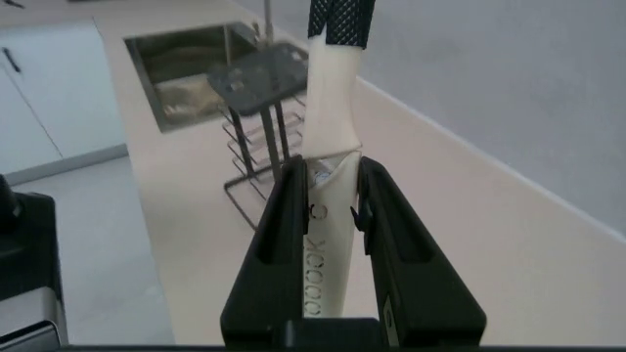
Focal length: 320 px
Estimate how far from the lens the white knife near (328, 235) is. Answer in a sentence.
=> The range from the camera to the white knife near (328, 235) is 11.5 cm.
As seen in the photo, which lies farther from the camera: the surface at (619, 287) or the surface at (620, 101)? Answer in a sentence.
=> Of the surface at (619, 287) and the surface at (620, 101), the one farther from the camera is the surface at (620, 101).
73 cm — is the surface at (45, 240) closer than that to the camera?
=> yes
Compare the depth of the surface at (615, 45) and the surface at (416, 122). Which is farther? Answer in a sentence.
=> Of the surface at (615, 45) and the surface at (416, 122), the one sitting further away is the surface at (416, 122).
